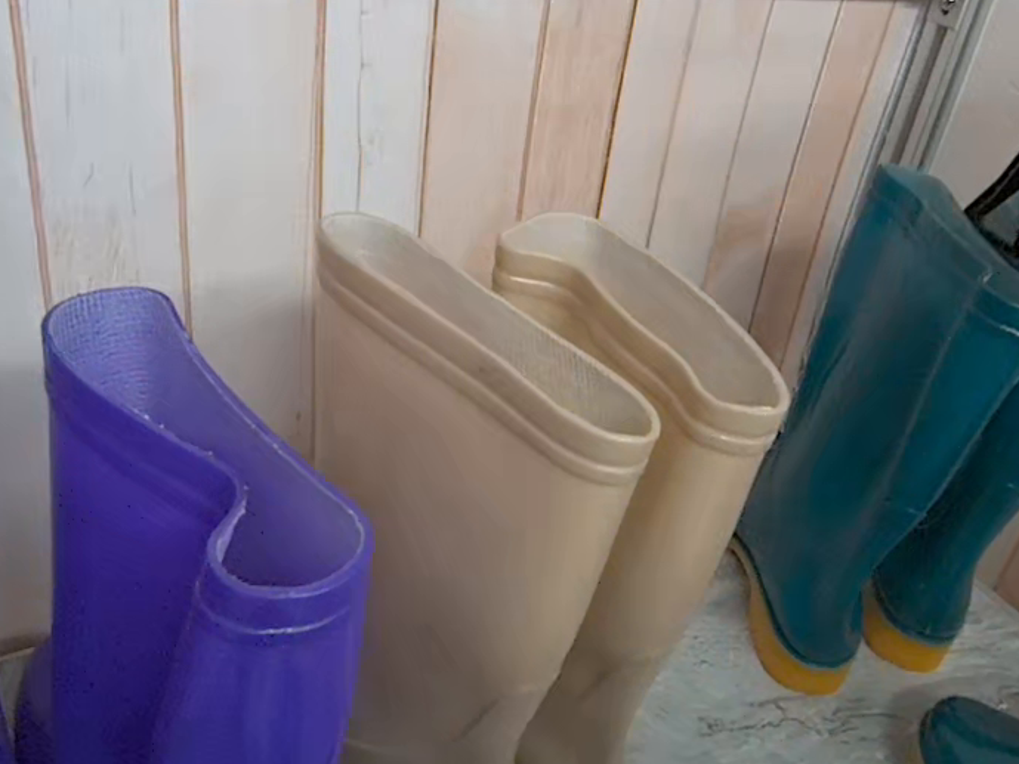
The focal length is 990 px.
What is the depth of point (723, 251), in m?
0.745
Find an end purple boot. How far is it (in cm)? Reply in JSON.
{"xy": [194, 671], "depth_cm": 25.1}
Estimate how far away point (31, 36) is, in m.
0.429
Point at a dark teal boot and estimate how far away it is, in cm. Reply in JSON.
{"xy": [933, 321], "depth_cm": 49.0}
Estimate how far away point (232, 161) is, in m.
0.505
